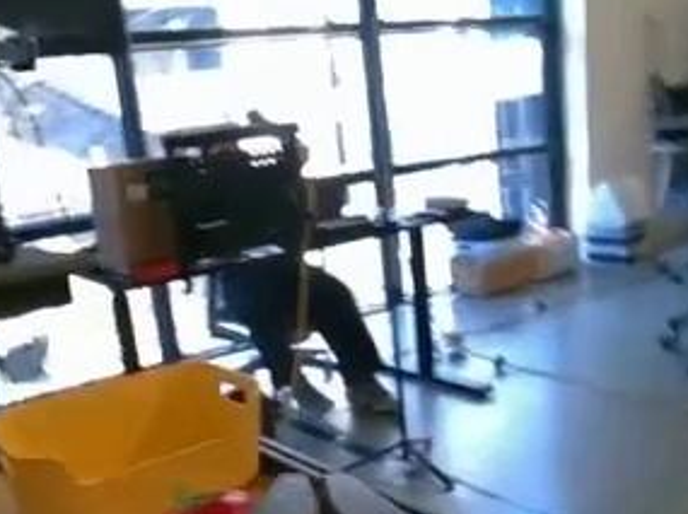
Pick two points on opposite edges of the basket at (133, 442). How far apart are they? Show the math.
True span ≈ 19.4 cm
Edges: (14, 487), (259, 406)
Span in pixels = √((259 - 14)² + (487 - 406)²) = 258 px
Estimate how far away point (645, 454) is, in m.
2.589
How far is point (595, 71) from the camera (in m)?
4.805
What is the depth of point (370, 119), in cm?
451.0
